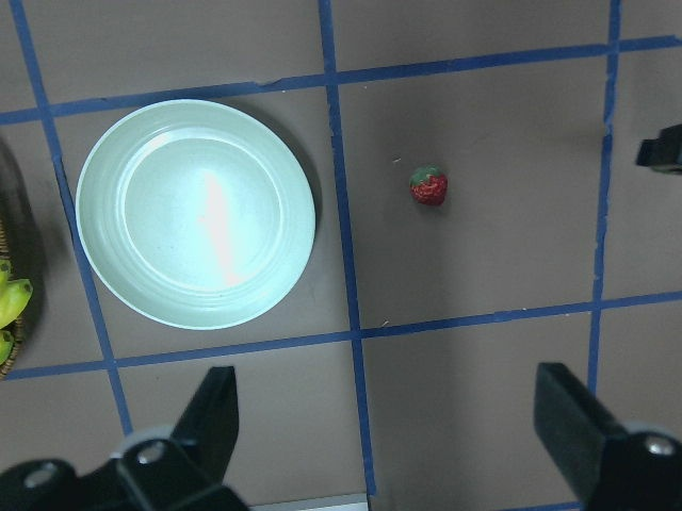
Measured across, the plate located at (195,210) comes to 19.6 centimetres.
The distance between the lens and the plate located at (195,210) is 43.5 centimetres.
